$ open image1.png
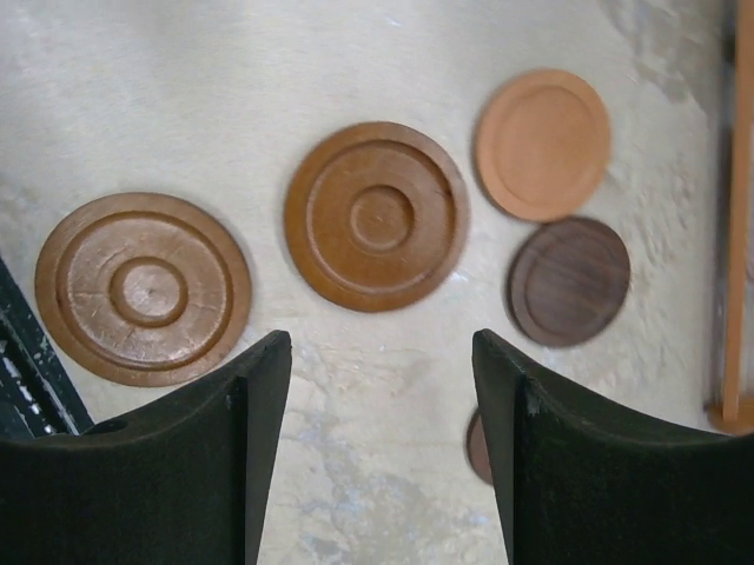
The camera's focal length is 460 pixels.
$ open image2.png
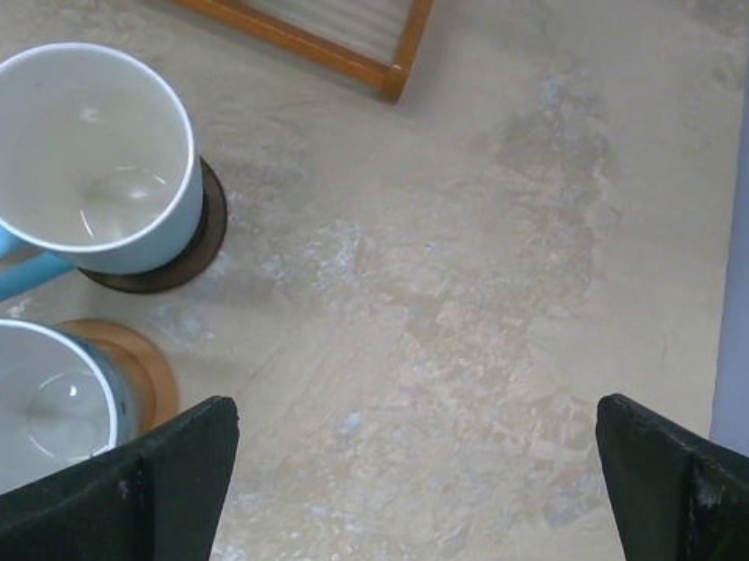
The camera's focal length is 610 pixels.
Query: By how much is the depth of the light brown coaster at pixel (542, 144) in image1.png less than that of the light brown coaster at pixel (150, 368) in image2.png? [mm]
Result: 47 millimeters.
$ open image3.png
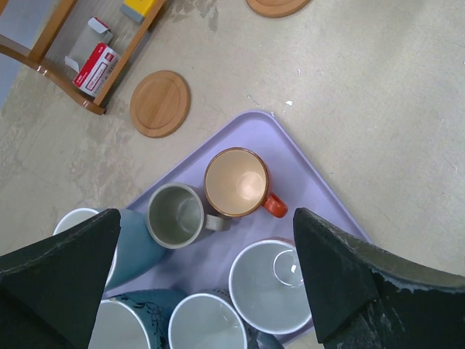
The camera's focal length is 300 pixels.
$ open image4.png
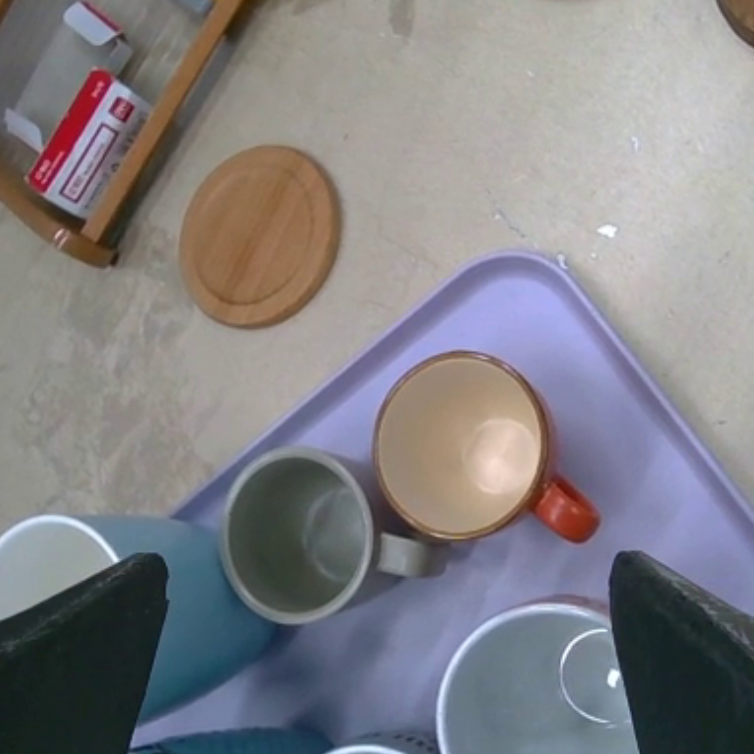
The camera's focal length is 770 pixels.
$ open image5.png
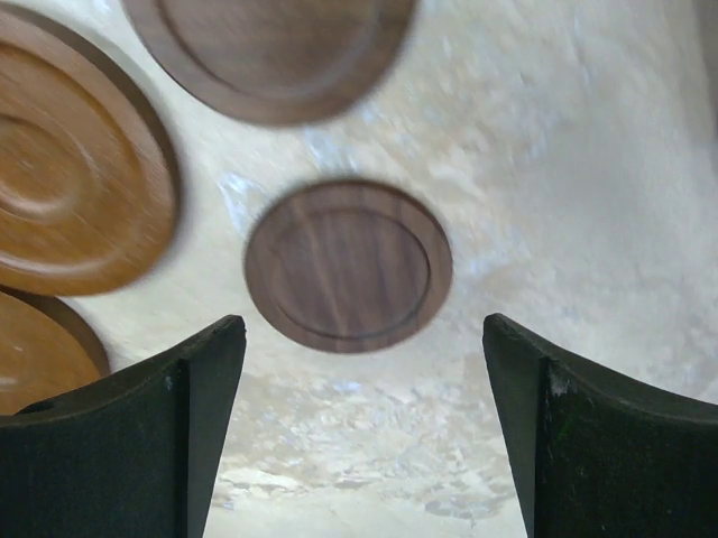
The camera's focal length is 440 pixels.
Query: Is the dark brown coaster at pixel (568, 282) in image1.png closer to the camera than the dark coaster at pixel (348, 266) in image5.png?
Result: No.
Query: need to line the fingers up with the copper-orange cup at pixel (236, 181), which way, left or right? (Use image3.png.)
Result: Right.
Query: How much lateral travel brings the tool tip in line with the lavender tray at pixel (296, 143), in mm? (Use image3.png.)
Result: Right 88 millimeters.
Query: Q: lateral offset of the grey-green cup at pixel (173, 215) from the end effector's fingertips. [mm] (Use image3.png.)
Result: Left 47 millimeters.
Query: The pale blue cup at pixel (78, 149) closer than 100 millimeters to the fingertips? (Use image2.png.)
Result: No.
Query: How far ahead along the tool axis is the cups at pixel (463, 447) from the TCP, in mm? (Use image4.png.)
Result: 125 millimeters.
